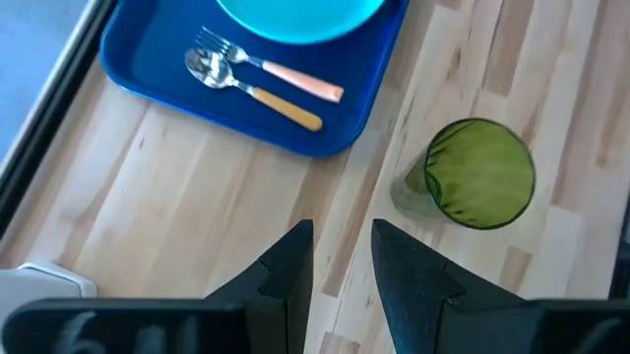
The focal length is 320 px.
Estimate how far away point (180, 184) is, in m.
0.401
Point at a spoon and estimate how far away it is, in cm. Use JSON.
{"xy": [207, 63], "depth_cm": 40.5}
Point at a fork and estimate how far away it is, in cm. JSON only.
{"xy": [211, 40], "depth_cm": 42.8}
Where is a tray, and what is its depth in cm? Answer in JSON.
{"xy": [154, 26], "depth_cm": 43.0}
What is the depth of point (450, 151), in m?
0.338
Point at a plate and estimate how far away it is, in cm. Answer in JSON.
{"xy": [289, 21], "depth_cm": 41.5}
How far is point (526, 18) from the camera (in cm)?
45.3
